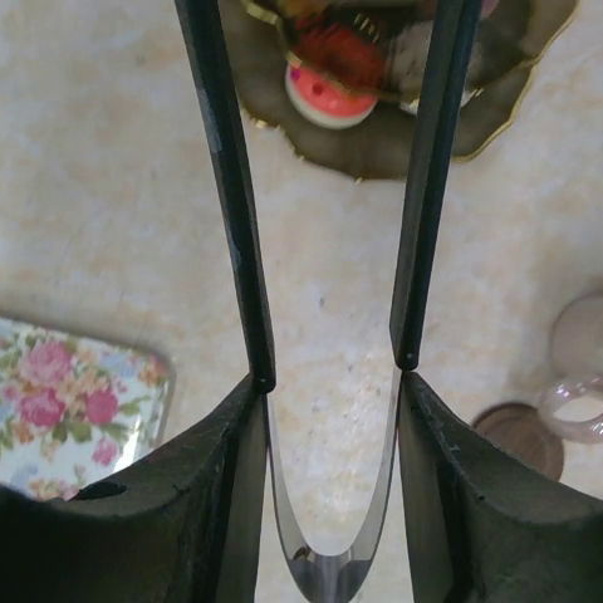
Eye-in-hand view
real length of the red donut: 6.0 cm
the red donut aperture needed: 3.2 cm
the bottom tier distance to camera: 40.3 cm
the red donut depth: 37.9 cm
